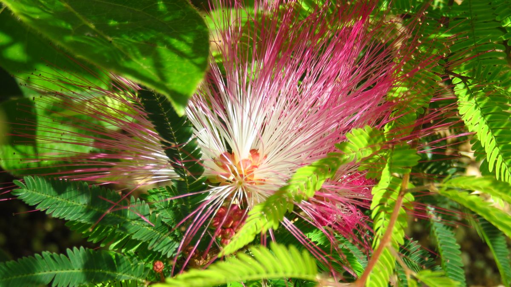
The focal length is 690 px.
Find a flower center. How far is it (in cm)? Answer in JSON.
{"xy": [238, 169], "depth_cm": 16.9}
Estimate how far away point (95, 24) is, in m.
0.15
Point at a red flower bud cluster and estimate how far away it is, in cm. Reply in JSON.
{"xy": [228, 223], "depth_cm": 16.2}
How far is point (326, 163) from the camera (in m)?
0.14
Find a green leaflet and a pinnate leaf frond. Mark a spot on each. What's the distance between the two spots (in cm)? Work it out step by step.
Green leaflet: at (99, 213), depth: about 15.7 cm
Pinnate leaf frond: at (305, 186), depth: about 14.3 cm
Gap in the image plane: about 4.7 cm
Depth gap = 15.7 - 14.3 = 1.4 cm
Distance = sqrt(gap in the image plane^2 + depth gap^2) = sqrt(4.7^2 + 1.4^2) = 4.9 cm
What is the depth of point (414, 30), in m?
0.18
